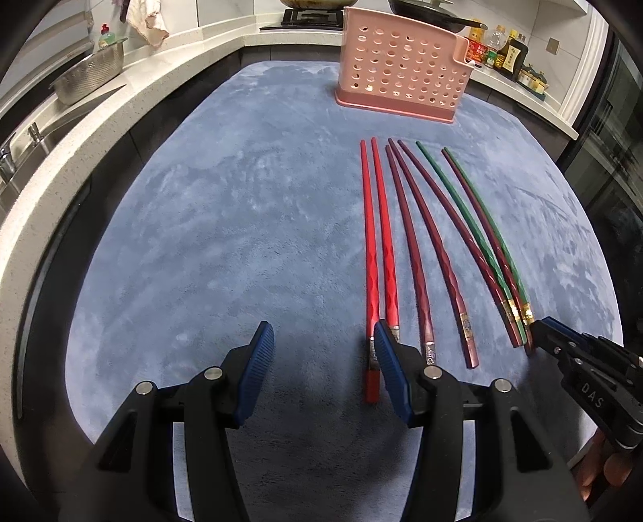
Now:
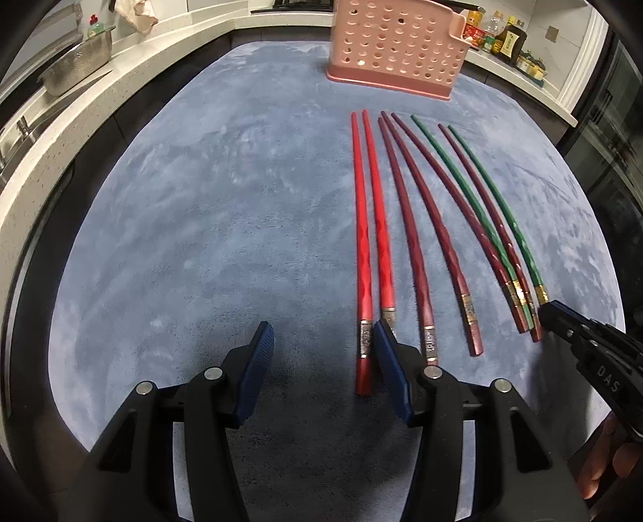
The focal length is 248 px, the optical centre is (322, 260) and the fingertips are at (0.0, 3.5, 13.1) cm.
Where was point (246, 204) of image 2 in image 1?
[266, 230]
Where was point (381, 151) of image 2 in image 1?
[388, 180]
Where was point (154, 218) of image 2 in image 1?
[178, 239]
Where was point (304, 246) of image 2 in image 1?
[319, 271]
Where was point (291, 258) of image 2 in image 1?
[308, 281]
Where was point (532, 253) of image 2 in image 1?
[526, 274]
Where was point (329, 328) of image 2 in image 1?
[342, 344]
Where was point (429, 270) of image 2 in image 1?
[430, 292]
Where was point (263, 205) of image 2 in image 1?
[282, 231]
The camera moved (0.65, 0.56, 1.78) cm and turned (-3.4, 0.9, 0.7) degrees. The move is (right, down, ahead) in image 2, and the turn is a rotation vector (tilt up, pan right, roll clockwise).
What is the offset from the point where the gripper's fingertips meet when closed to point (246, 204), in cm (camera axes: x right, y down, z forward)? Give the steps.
Match in image 1: (266, 230)
Lens distortion: too large to triangulate
Estimated depth ≈ 15.9 cm
Right of the camera ≈ -5.1 cm
Down from the camera ≈ -3.8 cm
Offset = (right, down, depth) - fingertips = (-5.1, -3.8, 15.9) - (0.0, 3.5, 13.1) = (-5.1, -7.3, 2.8) cm
Would closing now pinch that exact spot? no
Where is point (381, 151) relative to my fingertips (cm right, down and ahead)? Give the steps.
Match in image 1: (388, 180)
Lens distortion: too large to triangulate
Estimated depth ≈ 19.3 cm
Right of the camera ≈ 5.0 cm
Down from the camera ≈ -9.3 cm
Offset = (right, down, depth) - fingertips = (5.0, -9.3, 19.3) - (0.0, 3.5, 13.1) = (5.0, -12.8, 6.2) cm
Would closing now pinch that exact spot? no
